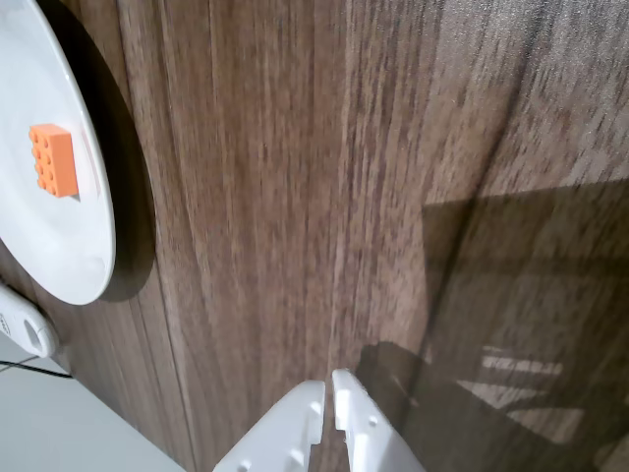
What is the distance between the camera and the spot at pixel column 39, row 227? 19.6cm
What's the depth of the spot at pixel column 95, row 366 in this frame? 26.7cm
camera to the spot at pixel column 368, row 96 distance pls 8.8cm
